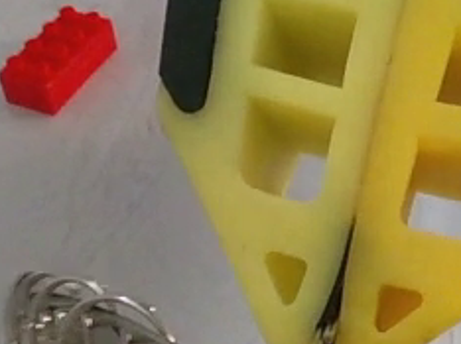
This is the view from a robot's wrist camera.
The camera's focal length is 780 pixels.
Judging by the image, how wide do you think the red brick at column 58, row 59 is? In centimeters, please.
about 3.4 centimeters
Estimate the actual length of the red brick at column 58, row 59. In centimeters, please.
about 6.8 centimeters
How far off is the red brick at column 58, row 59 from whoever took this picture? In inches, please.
about 15.7 inches
